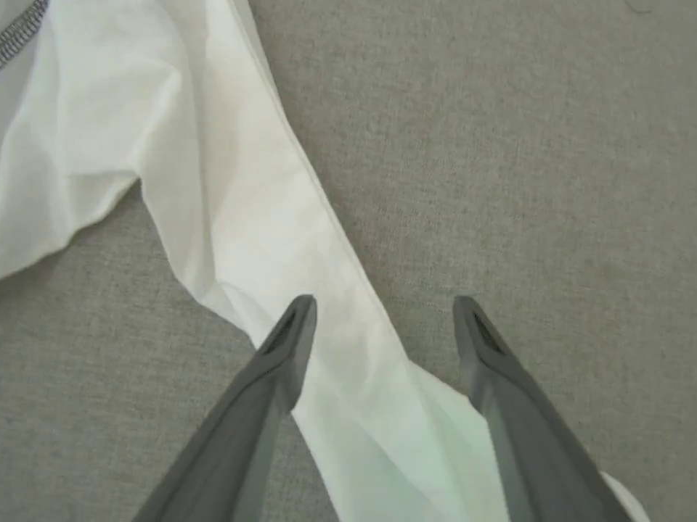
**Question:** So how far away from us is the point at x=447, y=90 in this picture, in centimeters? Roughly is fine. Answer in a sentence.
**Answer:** The z-distance from the camera to the point at x=447, y=90 is 16 centimeters.

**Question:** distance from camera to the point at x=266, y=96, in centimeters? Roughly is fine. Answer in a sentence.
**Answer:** The distance from the camera to the point at x=266, y=96 is 14 centimeters.

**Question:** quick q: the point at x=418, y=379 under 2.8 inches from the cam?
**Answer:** No

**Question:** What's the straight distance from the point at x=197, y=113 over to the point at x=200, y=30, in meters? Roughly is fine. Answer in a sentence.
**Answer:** From the point at x=197, y=113 to the point at x=200, y=30 it is 0.04 meters.

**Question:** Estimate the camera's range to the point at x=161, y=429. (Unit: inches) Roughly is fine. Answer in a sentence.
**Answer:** The point at x=161, y=429 lies at roughly 5 inches from the camera.

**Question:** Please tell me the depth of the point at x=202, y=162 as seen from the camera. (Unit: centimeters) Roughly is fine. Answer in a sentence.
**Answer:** The range from the camera to the point at x=202, y=162 is 14 centimeters.

